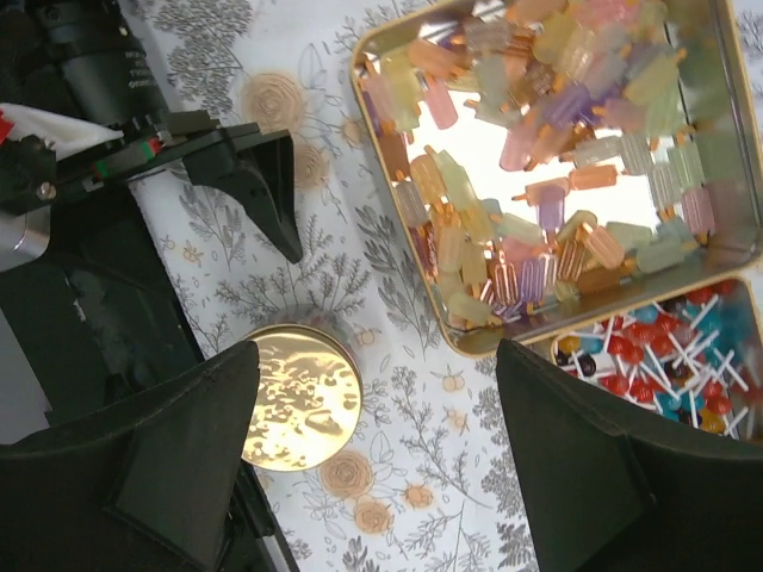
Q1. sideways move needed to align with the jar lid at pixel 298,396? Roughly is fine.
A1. left by 4 centimetres

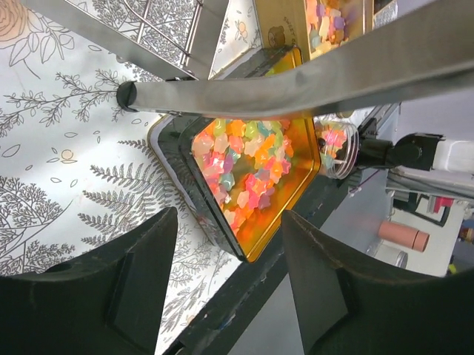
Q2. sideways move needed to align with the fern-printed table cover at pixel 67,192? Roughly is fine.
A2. left by 12 centimetres

